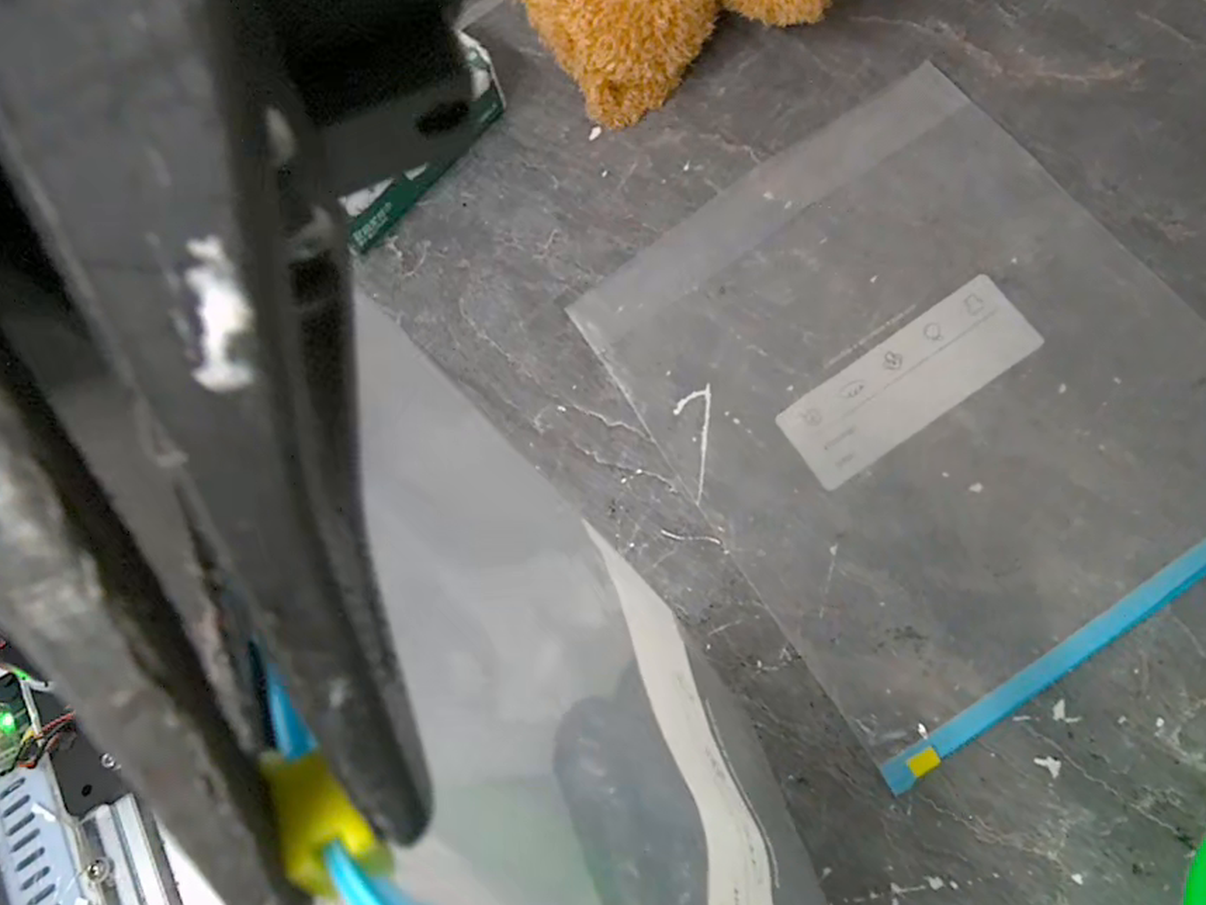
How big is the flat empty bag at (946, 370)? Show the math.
True size ≈ 31.9 cm
Opposite edges: (790, 150), (1128, 625)
Size in the image = √((1128 − 790)² + (625 − 150)²) = 583 px
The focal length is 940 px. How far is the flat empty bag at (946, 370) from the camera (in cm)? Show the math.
Depth = focal length × true size ÷ size in the image = 940 × 31.9 ÷ 583 = 51.4 cm
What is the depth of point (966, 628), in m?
0.456
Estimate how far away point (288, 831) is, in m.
0.093
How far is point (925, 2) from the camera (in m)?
0.597
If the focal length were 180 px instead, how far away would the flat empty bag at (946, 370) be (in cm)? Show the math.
Depth = focal length × true size ÷ size in the image = 180 × 31.9 ÷ 583 = 9.8 cm
